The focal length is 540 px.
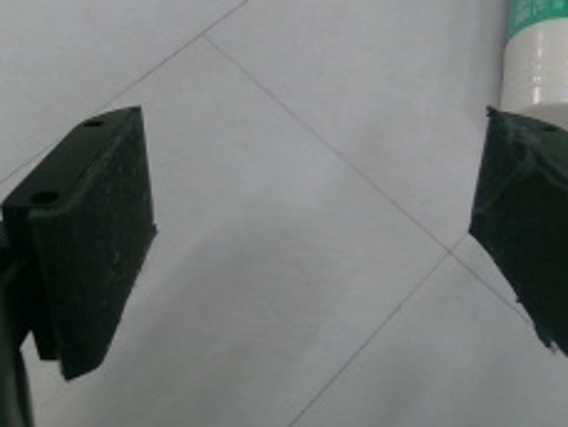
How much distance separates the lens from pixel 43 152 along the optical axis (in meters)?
0.141

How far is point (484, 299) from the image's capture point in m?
0.131

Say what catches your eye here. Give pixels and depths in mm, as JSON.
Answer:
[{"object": "green-and-white glue stick", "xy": [561, 13], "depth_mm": 132}]

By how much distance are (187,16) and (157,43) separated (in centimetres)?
1.3

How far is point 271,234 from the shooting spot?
0.445ft

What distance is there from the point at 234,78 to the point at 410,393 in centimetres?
9.4

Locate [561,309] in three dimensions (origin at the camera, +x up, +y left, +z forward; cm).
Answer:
(-1.5, -4.2, 8.3)

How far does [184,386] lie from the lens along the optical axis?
12.2 centimetres

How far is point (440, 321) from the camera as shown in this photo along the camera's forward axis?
0.129 meters

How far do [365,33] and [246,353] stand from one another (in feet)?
0.321

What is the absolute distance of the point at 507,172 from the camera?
0.310 ft

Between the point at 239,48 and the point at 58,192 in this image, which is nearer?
the point at 58,192

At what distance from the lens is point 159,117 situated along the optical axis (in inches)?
5.77

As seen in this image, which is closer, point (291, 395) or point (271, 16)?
point (291, 395)

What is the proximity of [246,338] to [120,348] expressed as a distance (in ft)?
0.096

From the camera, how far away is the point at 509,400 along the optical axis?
0.123 meters

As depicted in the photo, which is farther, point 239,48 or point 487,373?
point 239,48

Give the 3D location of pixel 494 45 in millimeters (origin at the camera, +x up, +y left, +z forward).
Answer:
(50, -62, 159)
